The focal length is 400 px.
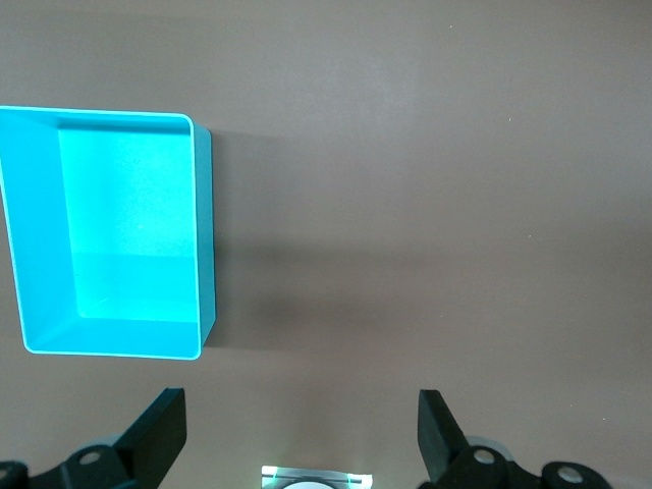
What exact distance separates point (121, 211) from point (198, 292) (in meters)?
0.195

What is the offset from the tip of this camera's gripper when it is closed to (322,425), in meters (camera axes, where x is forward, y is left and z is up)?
(0.515, 0.001, -0.242)

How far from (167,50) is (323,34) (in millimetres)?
216

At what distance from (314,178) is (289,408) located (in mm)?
388

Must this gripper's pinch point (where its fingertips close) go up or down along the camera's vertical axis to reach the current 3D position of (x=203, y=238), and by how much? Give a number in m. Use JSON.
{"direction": "up", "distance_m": 0.076}

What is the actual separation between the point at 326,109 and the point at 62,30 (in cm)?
37.5

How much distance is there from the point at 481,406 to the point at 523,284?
0.224m

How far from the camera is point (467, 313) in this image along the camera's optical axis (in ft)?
2.062

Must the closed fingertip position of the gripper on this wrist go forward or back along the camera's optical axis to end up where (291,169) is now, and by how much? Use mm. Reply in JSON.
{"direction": "forward", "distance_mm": 413}

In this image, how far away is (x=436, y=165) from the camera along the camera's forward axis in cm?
57.5

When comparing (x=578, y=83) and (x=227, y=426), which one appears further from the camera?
(x=227, y=426)

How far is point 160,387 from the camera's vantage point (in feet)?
2.178

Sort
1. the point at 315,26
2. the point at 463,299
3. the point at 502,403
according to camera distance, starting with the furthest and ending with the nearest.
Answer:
the point at 502,403, the point at 463,299, the point at 315,26

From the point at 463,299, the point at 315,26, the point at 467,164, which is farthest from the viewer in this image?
the point at 463,299

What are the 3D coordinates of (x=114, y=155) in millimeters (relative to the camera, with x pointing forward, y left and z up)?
(573, 313, 137)

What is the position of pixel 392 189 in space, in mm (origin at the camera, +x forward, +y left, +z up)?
(583, -94, 87)

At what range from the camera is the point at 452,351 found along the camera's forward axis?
0.645 meters

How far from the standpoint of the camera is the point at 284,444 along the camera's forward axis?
689 millimetres

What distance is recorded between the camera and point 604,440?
68.3 cm

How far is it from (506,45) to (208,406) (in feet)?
2.373

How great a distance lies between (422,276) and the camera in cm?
61.5

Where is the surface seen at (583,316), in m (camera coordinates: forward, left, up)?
(0.629, -0.408, -0.108)

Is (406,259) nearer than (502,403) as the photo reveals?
Yes

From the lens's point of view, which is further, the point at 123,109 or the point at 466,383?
the point at 466,383

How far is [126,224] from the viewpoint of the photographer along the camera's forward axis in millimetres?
597

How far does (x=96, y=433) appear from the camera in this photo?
2.253 ft

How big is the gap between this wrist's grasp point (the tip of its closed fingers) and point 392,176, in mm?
459
